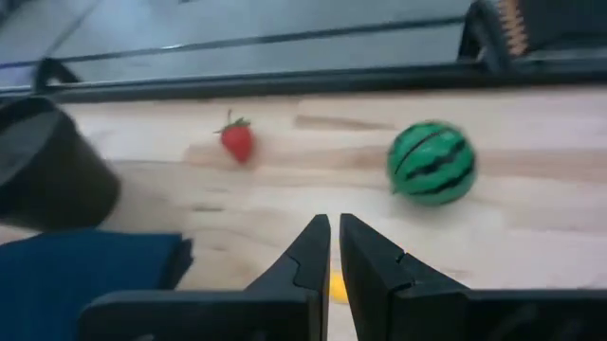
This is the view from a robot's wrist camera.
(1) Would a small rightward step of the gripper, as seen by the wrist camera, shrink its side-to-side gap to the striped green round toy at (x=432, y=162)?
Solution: yes
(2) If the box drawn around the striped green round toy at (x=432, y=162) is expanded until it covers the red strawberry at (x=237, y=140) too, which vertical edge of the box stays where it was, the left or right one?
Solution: right
